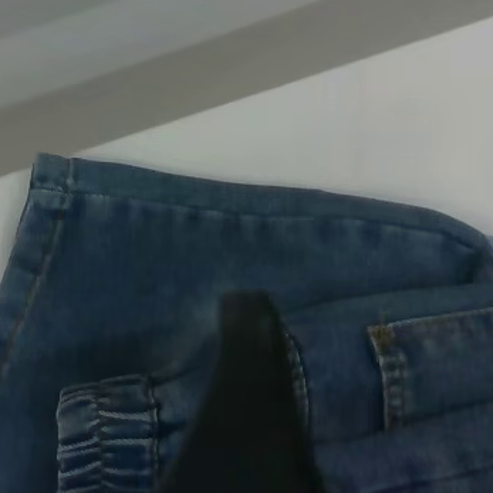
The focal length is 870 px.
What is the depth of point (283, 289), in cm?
41.8
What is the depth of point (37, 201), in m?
0.43
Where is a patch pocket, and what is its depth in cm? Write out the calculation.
Position in the image: (442, 364)
Opposite edges: (474, 312), (489, 399)
Span in the image = sqrt((489 - 474)^2 + (399 - 312)^2) = 88 px
Actual span ≈ 3.9 cm
Distance from the camera = focal length * actual span / span in the image = 870 * 3.9 / 88 = 38.6 cm
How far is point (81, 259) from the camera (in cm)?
42.2
